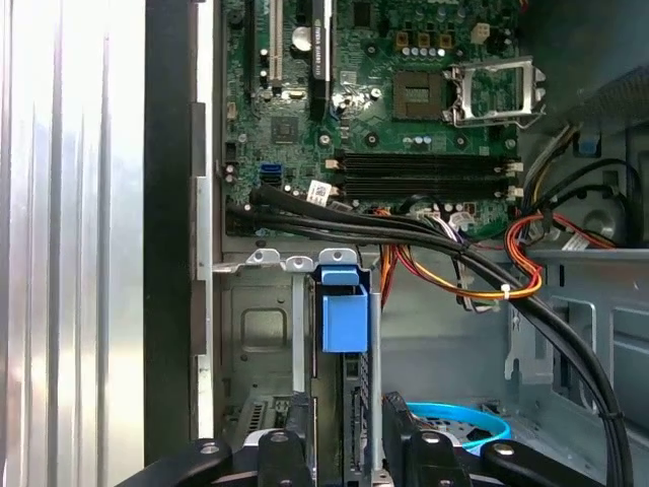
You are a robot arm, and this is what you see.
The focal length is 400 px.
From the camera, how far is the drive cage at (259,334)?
33.5 cm
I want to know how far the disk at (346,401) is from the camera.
19.0 cm
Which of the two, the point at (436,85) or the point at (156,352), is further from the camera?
the point at (436,85)
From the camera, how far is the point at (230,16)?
31.8 cm
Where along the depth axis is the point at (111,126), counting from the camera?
33.2 cm
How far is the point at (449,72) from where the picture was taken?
33.4 cm
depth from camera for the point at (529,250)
31.4 cm
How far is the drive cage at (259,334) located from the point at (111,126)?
21.3 cm
